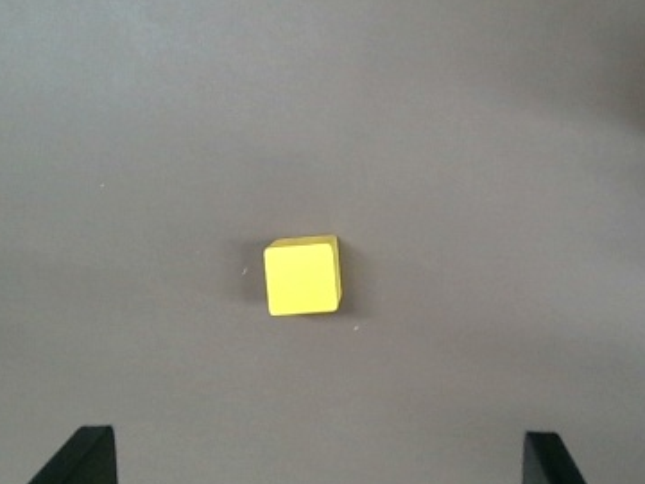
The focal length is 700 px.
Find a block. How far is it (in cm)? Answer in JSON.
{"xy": [305, 276], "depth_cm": 49.4}
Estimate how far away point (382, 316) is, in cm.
54.6
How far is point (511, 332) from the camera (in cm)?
54.4
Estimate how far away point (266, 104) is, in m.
0.537
